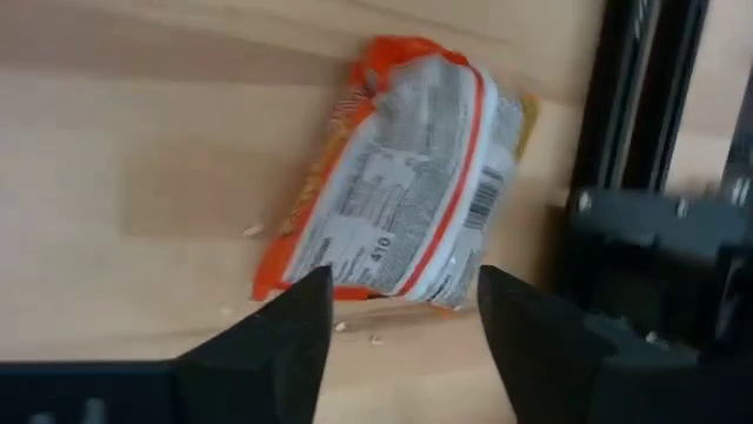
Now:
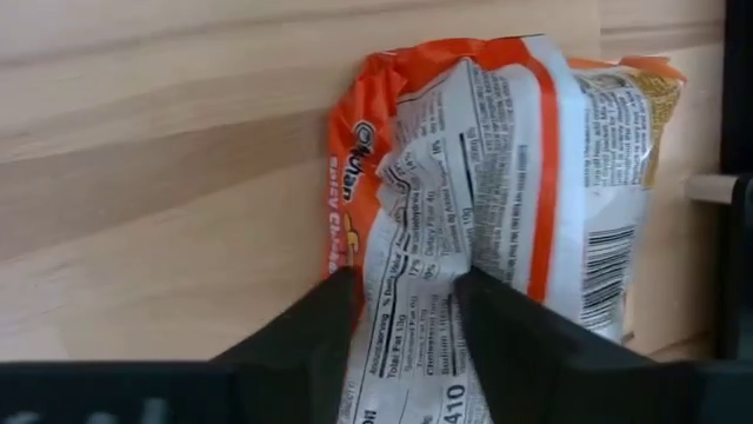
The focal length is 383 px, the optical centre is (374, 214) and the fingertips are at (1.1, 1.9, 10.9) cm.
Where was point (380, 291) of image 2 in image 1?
[357, 159]
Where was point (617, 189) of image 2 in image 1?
[503, 149]
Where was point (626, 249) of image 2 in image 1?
[497, 188]
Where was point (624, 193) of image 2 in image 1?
[505, 153]
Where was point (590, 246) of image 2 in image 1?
[483, 174]
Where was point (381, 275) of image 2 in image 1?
[361, 152]
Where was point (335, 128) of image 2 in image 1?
[354, 70]
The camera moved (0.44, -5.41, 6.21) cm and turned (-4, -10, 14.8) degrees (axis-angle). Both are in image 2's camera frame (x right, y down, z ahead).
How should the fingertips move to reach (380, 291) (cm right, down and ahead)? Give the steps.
Match in image 1: (357, 159)
Lens distortion: small
With the camera's turn undone = (357, 159) rotated by (4, 10, -14.8) degrees = (406, 129)
Parallax in y = 129 - 291 = -162 px
Pixels from centre = 129 - 214 = -85 px
Depth = (focal length * move down - pixels from centre * move ahead) / parallax = (383 * (-5.41) - (-85) * 6.21) / (-162) = (-2072.03 - (-527.85)) / (-162) = -1544.18 / (-162) = 9.5 cm
Right of the camera = (x - centre x) * depth / focal length = (380 - 374) * 9.5 / 383 = 0.1 cm
Down from the camera = (y - centre y) * depth / focal length = (291 - 214) * 9.5 / 383 = 1.9 cm
From the fingertips = (right, down, depth) - fingertips = (0.1, 1.9, 9.5) - (1.1, 1.9, 10.9) = (-1.0, 0.0, -1.4) cm
Would closing now pinch that exact spot? yes
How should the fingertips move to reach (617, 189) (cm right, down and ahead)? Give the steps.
Match in image 1: (503, 149)
Lens distortion: small
With the camera's turn undone = (503, 149) rotated by (4, 10, -14.8) degrees = (558, 72)
Parallax in y = 72 - 189 = -117 px
Pixels from centre = 72 - 214 = -142 px
Depth = (focal length * move down - pixels from centre * move ahead) / parallax = (383 * (-5.41) - (-142) * 6.21) / (-117) = (-2072.03 - (-881.82)) / (-117) = -1190.21 / (-117) = 10.2 cm
Right of the camera = (x - centre x) * depth / focal length = (617 - 374) * 10.2 / 383 = 6.5 cm
Down from the camera = (y - centre y) * depth / focal length = (189 - 214) * 10.2 / 383 = -0.7 cm
From the fingertips = (right, down, depth) - fingertips = (6.5, -0.7, 10.2) - (1.1, 1.9, 10.9) = (5.4, -2.6, -0.7) cm
Would closing now pinch that exact spot? no
